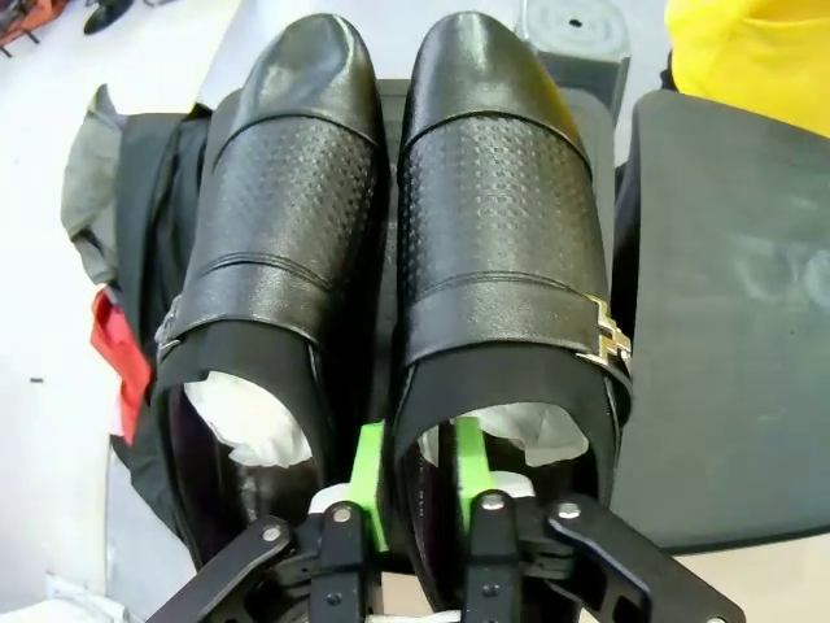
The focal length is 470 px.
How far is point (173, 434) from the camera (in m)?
0.154
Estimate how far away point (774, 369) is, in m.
0.206
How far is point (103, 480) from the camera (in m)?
1.188
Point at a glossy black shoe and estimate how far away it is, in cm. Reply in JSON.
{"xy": [502, 282], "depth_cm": 13.9}
